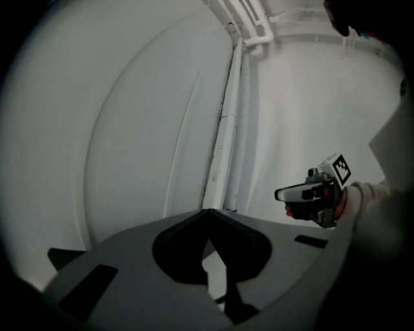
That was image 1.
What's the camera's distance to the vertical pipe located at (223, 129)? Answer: 549 mm, roughly.
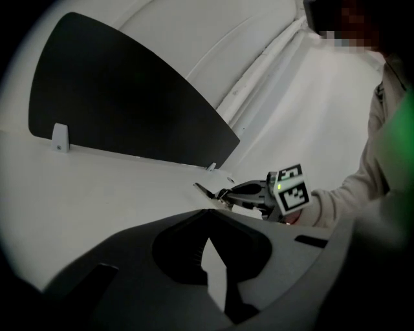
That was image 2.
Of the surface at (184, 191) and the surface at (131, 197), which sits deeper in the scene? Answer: The surface at (184, 191) is farther.
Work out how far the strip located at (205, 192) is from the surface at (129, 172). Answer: Roughly 207 mm.
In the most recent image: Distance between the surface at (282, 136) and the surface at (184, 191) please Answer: Around 918 mm.
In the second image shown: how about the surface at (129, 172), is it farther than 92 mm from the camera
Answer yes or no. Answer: yes
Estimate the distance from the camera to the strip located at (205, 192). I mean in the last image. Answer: That's 264 mm.
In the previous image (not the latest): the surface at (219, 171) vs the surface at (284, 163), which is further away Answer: The farther one is the surface at (284, 163).
